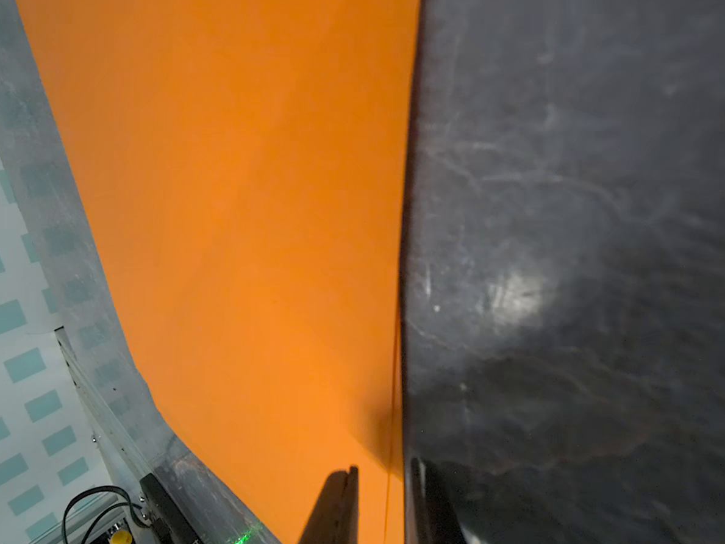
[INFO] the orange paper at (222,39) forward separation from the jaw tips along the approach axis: 0.036 m
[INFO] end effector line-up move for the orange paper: 0.034 m left and 0.090 m up
